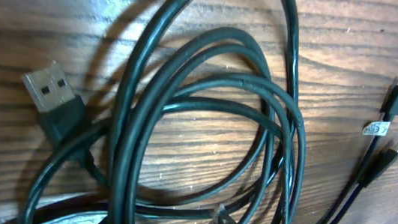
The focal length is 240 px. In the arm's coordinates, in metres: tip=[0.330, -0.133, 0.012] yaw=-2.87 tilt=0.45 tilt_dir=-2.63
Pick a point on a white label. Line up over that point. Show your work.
White label: pixel (376, 129)
Where the gripper would land: (149, 190)
Error right in the image ≈ 0.177 m
Error up in the image ≈ 0.008 m
Image right, in the arm's axes = (cos(yaw), sin(yaw)) = (cos(-2.87), sin(-2.87)) = (-0.963, -0.268)
Image up, in the arm's axes = (-sin(yaw), cos(yaw)) = (0.268, -0.963)
Move = error right · image right + error up · image up = 0.177 · (-0.963, -0.268) + 0.008 · (0.268, -0.963) = (-0.168, -0.055) m
Target = tip + move = (0.330, -0.133) + (-0.168, -0.055) = (0.162, -0.188) m
Length of the move = √((-0.168)² + (-0.055)²) = 0.177 m
Already lined up (within 0.02 m)? 0.177 ≥ 0.02, so no
